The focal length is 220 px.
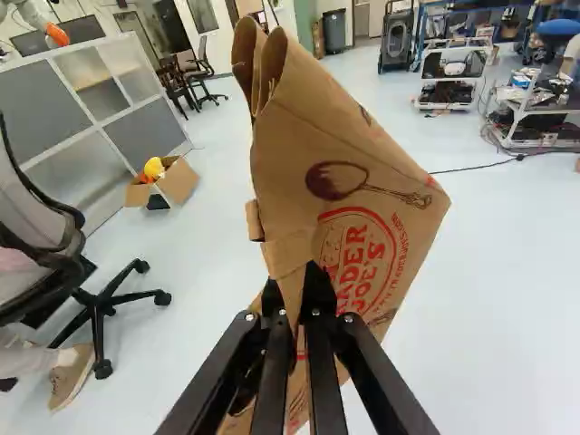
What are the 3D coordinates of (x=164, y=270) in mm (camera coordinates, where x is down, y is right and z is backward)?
(291, -874, -1409)

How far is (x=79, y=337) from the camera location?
1.14m

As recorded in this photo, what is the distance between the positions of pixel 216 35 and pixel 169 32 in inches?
47.53

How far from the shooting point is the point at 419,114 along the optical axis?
2.50m

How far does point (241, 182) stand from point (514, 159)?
7.374 ft

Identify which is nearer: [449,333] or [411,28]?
[449,333]

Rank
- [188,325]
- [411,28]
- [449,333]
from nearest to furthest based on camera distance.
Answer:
[449,333], [188,325], [411,28]

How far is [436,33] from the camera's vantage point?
368.8 cm

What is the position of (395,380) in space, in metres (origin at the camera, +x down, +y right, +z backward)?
(0.067, 0.042, -0.092)

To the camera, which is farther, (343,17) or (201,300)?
(343,17)

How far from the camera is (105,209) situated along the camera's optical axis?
1.93 meters

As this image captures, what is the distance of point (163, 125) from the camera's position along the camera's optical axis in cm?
234.5

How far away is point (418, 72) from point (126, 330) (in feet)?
16.69

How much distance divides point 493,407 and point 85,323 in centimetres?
195.1

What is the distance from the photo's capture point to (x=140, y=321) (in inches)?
46.24

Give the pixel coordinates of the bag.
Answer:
(363, 172)

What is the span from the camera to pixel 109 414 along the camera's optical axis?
875mm

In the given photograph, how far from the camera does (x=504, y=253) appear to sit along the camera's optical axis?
1.09m
